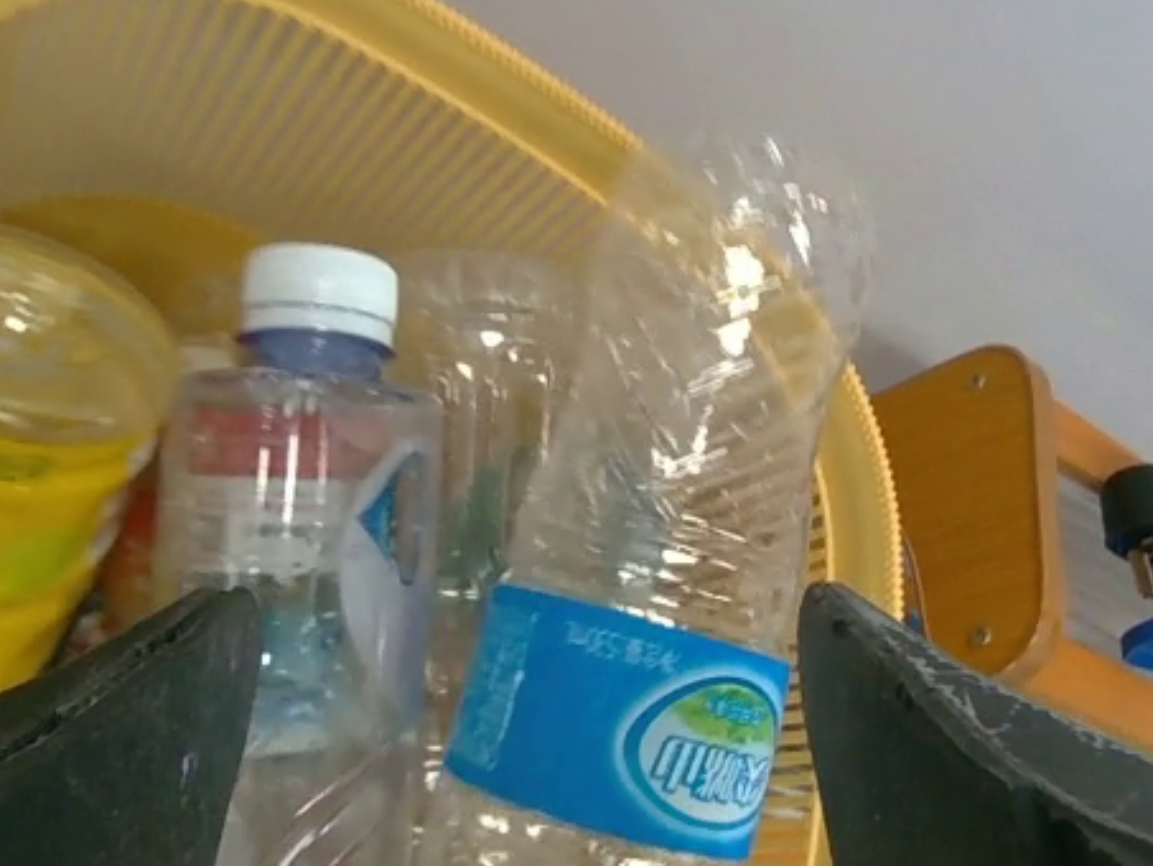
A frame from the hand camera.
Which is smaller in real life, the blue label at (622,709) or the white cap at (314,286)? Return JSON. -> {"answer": "white cap"}
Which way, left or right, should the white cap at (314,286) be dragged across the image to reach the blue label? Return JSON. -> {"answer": "right"}
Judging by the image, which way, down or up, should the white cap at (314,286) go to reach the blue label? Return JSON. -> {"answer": "down"}
